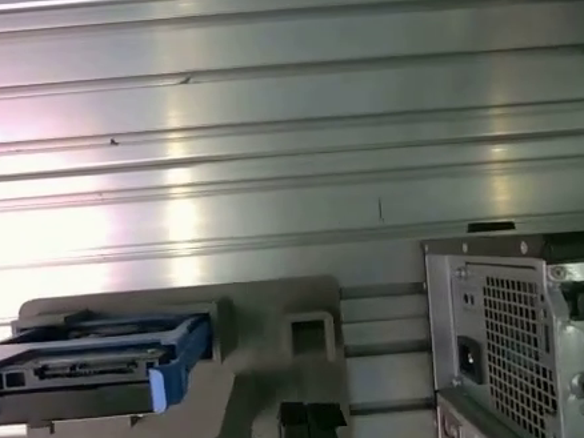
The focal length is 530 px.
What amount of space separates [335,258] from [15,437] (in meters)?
0.25

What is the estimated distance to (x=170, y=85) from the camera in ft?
1.22

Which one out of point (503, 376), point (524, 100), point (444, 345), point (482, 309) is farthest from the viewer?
point (524, 100)

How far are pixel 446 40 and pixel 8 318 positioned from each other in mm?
365

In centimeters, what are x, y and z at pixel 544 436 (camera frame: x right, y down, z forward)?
(10.7, 9.2, 22.6)

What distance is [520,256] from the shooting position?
220 mm

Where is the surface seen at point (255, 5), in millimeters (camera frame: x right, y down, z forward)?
(-26, -152, 376)

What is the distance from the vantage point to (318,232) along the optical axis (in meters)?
0.37

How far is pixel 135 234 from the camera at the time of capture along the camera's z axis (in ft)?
1.20

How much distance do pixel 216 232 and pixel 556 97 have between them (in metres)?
0.26

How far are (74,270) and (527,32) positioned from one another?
0.36m

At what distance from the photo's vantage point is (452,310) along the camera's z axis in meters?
0.35

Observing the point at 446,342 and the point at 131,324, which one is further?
the point at 446,342

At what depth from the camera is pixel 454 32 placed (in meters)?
0.38

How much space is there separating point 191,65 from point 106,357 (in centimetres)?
22.9

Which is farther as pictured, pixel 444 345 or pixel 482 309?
pixel 444 345

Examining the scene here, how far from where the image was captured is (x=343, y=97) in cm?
37.4

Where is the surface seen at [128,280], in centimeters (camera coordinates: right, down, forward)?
(-11.3, 4.3, 36.3)

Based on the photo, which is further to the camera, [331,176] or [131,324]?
[331,176]

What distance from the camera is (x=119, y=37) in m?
0.37

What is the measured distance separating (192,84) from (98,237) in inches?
4.97

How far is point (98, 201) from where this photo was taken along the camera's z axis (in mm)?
365

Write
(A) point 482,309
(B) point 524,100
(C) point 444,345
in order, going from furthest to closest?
(B) point 524,100 → (C) point 444,345 → (A) point 482,309
